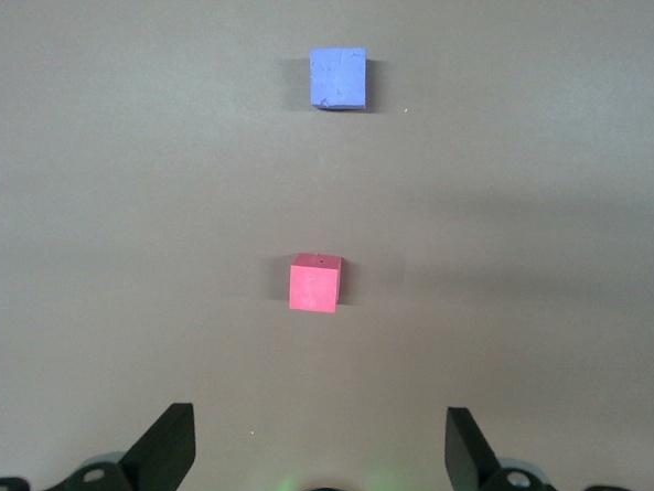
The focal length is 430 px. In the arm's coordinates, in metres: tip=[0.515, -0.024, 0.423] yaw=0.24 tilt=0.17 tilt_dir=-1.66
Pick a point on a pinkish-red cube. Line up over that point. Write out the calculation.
Pinkish-red cube: pixel (315, 273)
Going straight down, the gripper lands at: (356, 237)
Error right in the image ≈ -0.050 m
Error up in the image ≈ -0.035 m
Image right, in the arm's axes = (cos(yaw), sin(yaw)) = (cos(0.24), sin(0.24)) = (0.971, 0.238)
Image up, in the arm's axes = (-sin(yaw), cos(yaw)) = (-0.238, 0.971)
Move = error right · image right + error up · image up = -0.050 · (0.971, 0.238) + (-0.035) · (-0.238, 0.971) = (-0.040, -0.046) m
Goal = tip + move = (0.515, -0.024) + (-0.040, -0.046) = (0.475, -0.070) m
Length of the move = √((-0.040)² + (-0.046)²) = 0.061 m
Lined up to begin with (within 0.02 m)? 0.061 ≥ 0.02, so no
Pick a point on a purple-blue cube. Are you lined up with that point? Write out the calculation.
Purple-blue cube: pixel (338, 68)
Going straight down, the gripper lands at: (356, 237)
Error right in the image ≈ -0.016 m
Error up in the image ≈ 0.199 m
Image right, in the arm's axes = (cos(yaw), sin(yaw)) = (cos(0.24), sin(0.24)) = (0.971, 0.238)
Image up, in the arm's axes = (-sin(yaw), cos(yaw)) = (-0.238, 0.971)
Move = error right · image right + error up · image up = -0.016 · (0.971, 0.238) + 0.199 · (-0.238, 0.971) = (-0.063, 0.189) m
Goal = tip + move = (0.515, -0.024) + (-0.063, 0.189) = (0.452, 0.165) m
Length of the move = √((-0.063)² + 0.189²) = 0.199 m
Lined up (within 0.02 m)? 0.199 ≥ 0.02, so no
